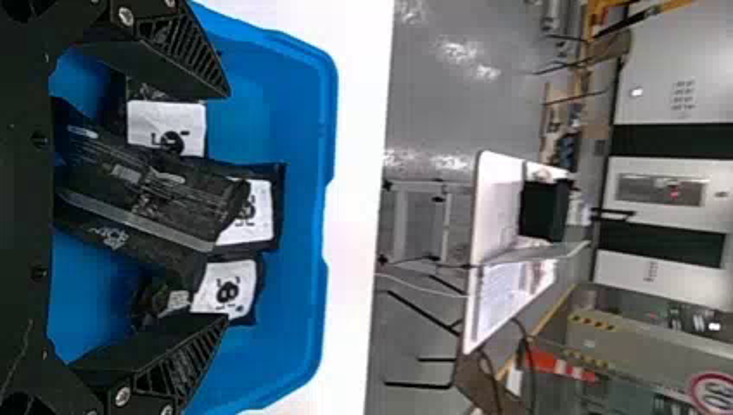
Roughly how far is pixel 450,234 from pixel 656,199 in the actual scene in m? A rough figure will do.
7.3
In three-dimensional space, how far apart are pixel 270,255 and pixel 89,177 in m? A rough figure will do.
0.2
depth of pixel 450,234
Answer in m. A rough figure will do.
2.7
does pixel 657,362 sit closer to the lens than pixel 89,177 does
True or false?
false
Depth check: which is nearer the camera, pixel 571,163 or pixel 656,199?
pixel 571,163
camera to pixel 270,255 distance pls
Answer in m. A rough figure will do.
0.4
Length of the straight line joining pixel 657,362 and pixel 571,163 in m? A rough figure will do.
4.3
